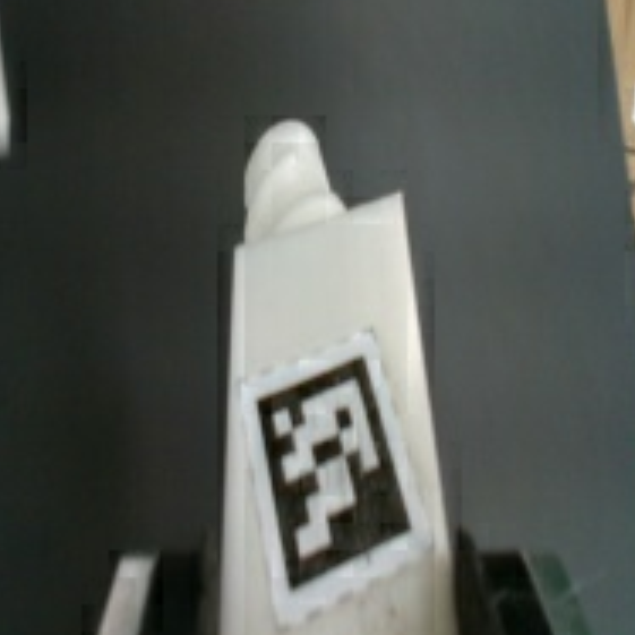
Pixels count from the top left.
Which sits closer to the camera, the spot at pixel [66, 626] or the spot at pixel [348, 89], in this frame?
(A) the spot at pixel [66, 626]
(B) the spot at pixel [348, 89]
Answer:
A
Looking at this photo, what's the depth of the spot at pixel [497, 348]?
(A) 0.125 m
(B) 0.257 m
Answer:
B
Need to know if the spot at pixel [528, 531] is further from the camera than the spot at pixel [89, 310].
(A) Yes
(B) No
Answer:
A
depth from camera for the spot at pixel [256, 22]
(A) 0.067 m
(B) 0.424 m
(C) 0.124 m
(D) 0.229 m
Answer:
D
